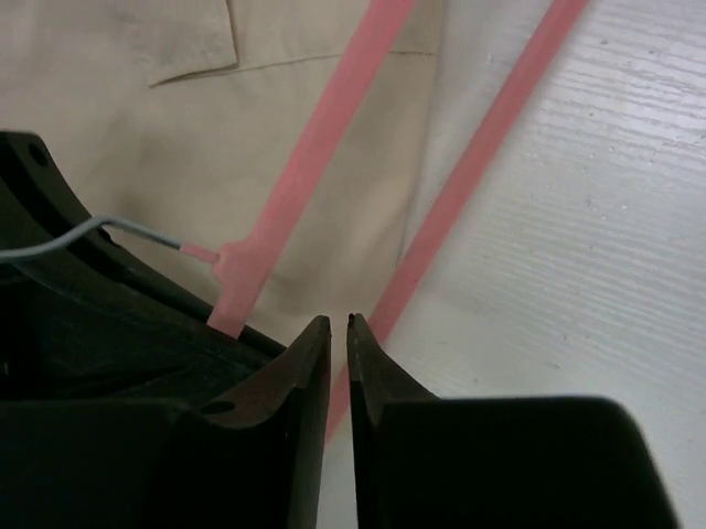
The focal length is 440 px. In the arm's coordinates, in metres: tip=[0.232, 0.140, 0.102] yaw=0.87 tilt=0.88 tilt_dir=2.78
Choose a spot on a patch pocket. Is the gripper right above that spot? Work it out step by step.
Patch pocket: pixel (189, 33)
Where the gripper would land: (400, 297)
Gap right in the picture ~ -0.097 m
Gap up in the picture ~ 0.132 m
Picture right, in the arm's axes = (cos(yaw), sin(yaw)) = (cos(0.87), sin(0.87)) = (0.645, 0.764)
Picture up, in the arm's axes = (-sin(yaw), cos(yaw)) = (-0.764, 0.645)
Move = gap right * picture right + gap up * picture up = -0.097 * (0.645, 0.764) + 0.132 * (-0.764, 0.645) = (-0.163, 0.011) m
New position = tip + move = (0.232, 0.140) + (-0.163, 0.011) = (0.069, 0.151) m
Length of the move = sqrt((-0.163)**2 + 0.011**2) = 0.163 m
Lined up (within 0.02 m)? 0.163 >= 0.02, so no
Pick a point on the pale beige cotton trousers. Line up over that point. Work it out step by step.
Pale beige cotton trousers: pixel (167, 144)
Where the gripper would land: (400, 297)
Gap right in the picture ~ -0.125 m
Gap up in the picture ~ 0.082 m
Picture right, in the arm's axes = (cos(yaw), sin(yaw)) = (cos(0.87), sin(0.87)) = (0.645, 0.764)
Picture up, in the arm's axes = (-sin(yaw), cos(yaw)) = (-0.764, 0.645)
Move = gap right * picture right + gap up * picture up = -0.125 * (0.645, 0.764) + 0.082 * (-0.764, 0.645) = (-0.143, -0.043) m
New position = tip + move = (0.232, 0.140) + (-0.143, -0.043) = (0.089, 0.097) m
Length of the move = sqrt((-0.143)**2 + (-0.043)**2) = 0.149 m
Lined up before the move (within 0.02 m)? 0.149 >= 0.02, so no
